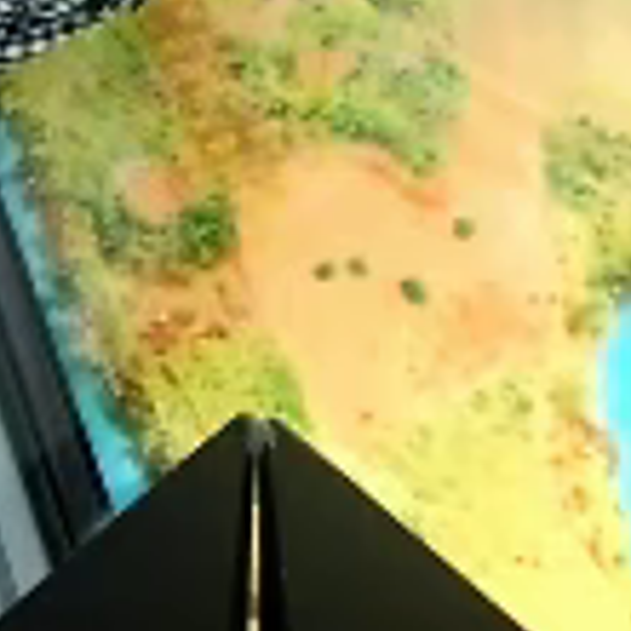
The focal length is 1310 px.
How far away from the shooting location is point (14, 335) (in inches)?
22.16

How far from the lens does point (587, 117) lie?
20.37 inches

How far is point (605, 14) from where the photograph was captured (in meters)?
0.53

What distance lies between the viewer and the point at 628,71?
52.0cm

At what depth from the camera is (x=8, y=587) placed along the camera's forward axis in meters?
0.51

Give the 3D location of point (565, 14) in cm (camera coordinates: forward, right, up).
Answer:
(53.9, 10.1, 12.3)

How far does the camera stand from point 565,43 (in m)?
0.53

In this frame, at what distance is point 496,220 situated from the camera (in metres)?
0.51

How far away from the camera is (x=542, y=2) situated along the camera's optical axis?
1.785 ft

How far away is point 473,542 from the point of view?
0.46m
